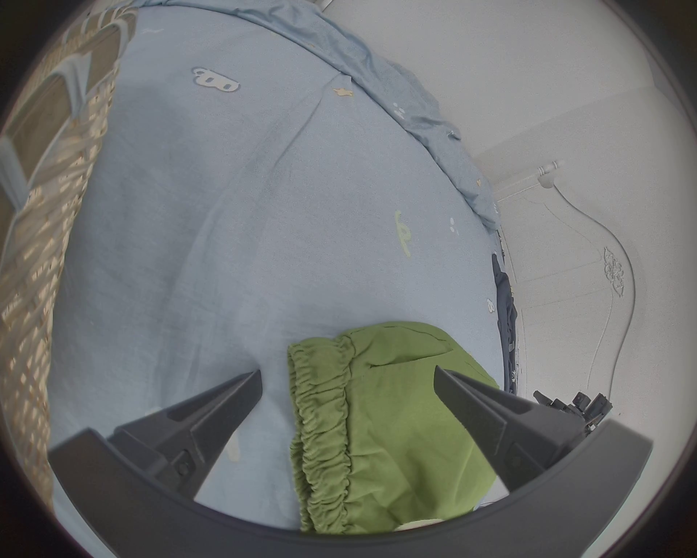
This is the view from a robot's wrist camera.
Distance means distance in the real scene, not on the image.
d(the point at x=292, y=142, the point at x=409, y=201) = 6 inches
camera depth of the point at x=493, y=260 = 22 inches
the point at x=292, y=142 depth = 5 inches
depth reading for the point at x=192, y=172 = 3 inches
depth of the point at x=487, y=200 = 22 inches
